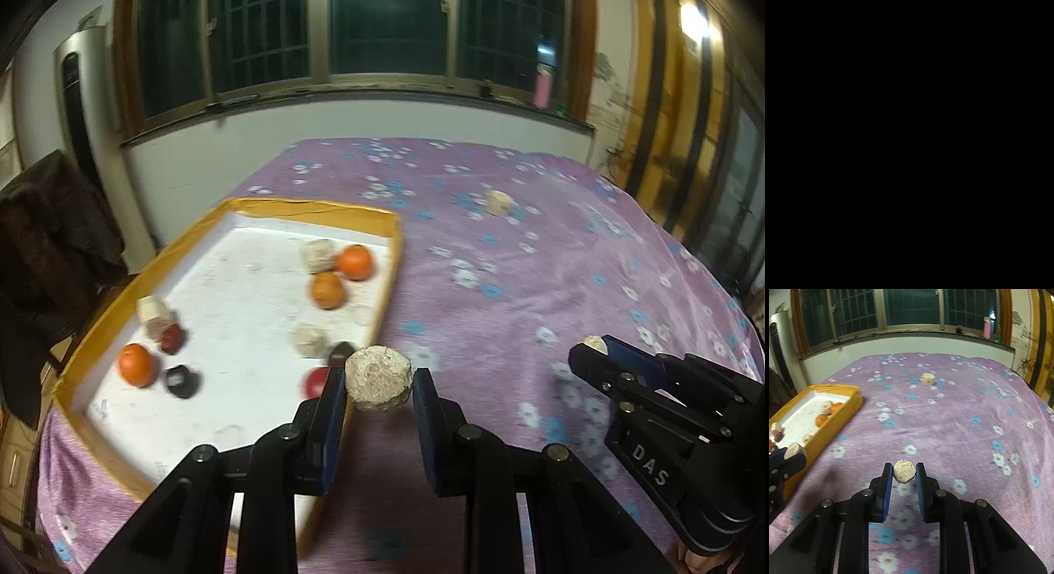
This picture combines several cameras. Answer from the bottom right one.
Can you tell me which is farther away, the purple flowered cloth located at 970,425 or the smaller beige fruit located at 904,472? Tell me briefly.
The purple flowered cloth, by depth.
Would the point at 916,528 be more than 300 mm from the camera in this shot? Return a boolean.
false
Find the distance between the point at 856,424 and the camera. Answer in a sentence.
That's 246 mm.
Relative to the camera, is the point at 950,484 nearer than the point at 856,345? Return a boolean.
true
